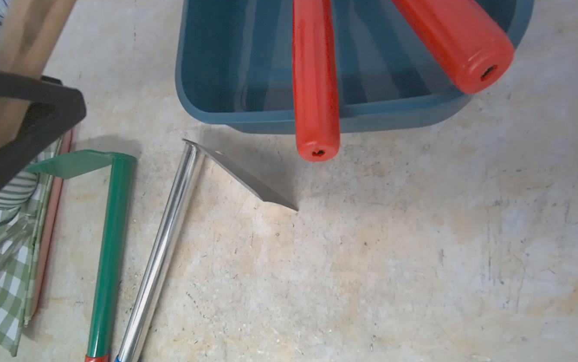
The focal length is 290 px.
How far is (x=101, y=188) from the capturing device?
0.40 metres

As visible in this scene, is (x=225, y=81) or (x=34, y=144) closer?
(x=34, y=144)

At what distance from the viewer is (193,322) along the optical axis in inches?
11.64

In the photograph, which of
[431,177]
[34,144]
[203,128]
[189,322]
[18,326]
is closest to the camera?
[34,144]

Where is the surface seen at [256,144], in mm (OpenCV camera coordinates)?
(-33, -33, 300)

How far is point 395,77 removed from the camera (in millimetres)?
251

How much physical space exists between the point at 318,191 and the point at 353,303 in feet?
0.30

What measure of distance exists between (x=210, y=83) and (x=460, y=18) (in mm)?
209

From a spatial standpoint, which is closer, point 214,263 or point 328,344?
point 328,344

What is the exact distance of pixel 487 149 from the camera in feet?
0.71

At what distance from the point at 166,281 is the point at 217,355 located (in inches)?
3.88

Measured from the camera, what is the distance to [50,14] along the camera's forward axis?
0.15m

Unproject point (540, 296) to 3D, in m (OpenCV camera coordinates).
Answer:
(0.162, 0.070, 0.188)

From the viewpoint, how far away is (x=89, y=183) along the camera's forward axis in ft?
1.35

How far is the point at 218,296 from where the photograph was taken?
28.9cm

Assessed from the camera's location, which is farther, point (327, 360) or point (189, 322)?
point (189, 322)

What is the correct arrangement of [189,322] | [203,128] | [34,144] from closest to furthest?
[34,144], [189,322], [203,128]

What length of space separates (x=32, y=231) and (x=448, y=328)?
56.3 centimetres

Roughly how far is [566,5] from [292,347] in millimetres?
310

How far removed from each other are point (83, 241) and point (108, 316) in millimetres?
118

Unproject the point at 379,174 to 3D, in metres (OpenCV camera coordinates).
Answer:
(0.074, -0.004, 0.244)

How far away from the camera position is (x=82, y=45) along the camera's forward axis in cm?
47.8

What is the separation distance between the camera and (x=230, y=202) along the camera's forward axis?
30.3cm
